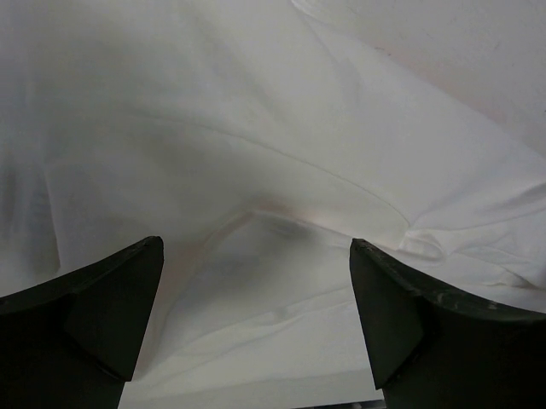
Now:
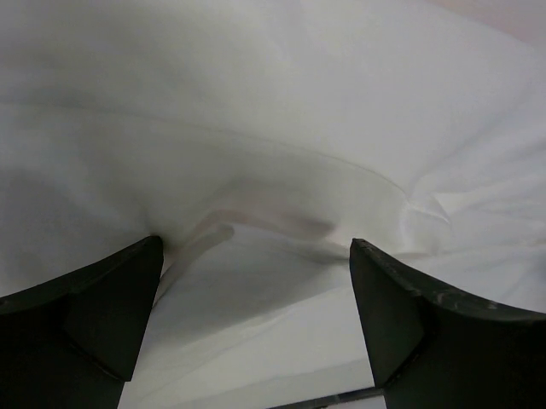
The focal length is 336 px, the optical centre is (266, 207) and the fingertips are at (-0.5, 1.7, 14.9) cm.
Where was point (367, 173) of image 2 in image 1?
[380, 204]
